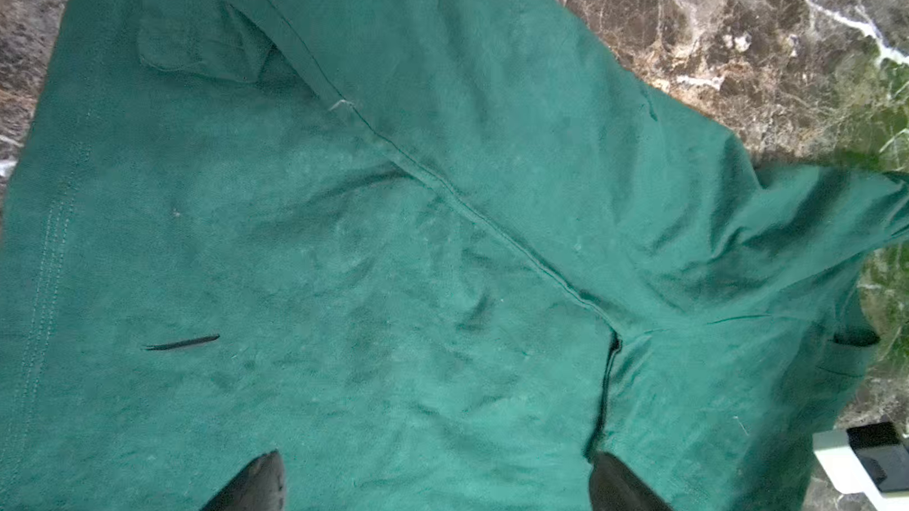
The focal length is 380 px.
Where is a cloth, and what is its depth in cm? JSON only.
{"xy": [348, 163], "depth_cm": 20.9}
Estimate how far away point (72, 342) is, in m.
0.181
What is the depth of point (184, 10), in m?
0.180
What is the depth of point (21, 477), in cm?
18.0
